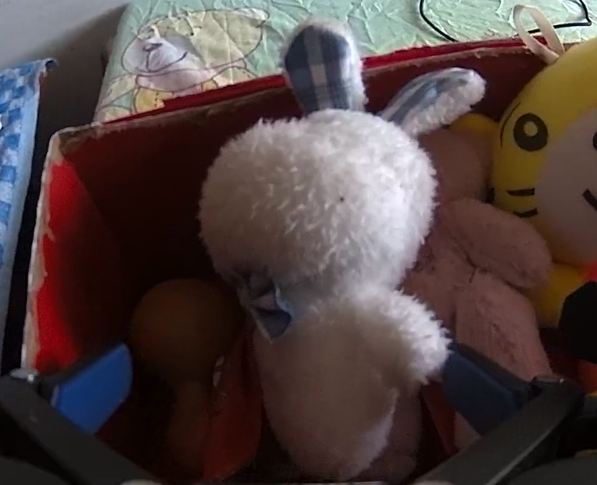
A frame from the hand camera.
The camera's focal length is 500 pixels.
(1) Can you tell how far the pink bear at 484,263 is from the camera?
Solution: 0.180 metres.
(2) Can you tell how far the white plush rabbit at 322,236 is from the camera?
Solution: 0.140 metres.
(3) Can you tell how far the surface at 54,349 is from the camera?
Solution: 0.151 metres.
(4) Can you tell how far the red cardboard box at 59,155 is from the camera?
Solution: 0.192 metres.
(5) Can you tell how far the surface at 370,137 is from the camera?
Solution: 0.155 metres.
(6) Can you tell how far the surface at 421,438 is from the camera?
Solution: 0.179 metres.
